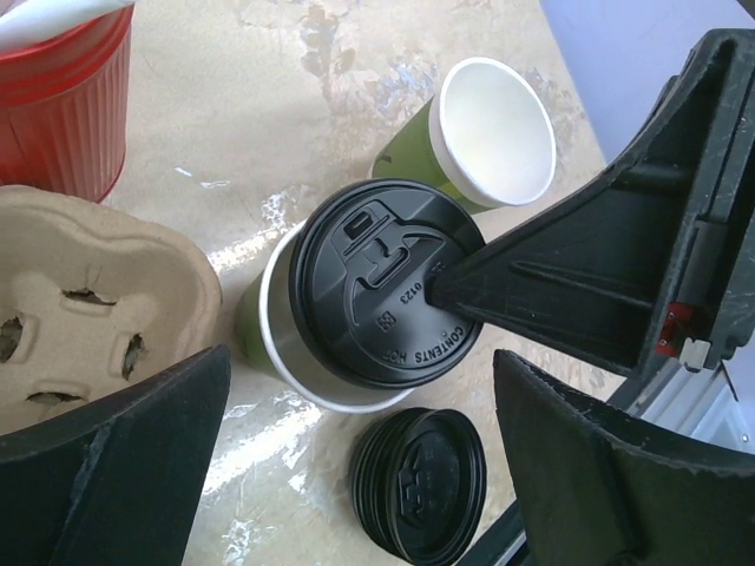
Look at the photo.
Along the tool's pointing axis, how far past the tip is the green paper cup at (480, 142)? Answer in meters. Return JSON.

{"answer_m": 0.148}

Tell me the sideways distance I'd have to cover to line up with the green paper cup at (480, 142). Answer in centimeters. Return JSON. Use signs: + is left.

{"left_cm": -6.2}

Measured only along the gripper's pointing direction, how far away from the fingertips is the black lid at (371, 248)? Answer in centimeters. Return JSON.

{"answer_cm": 4.9}

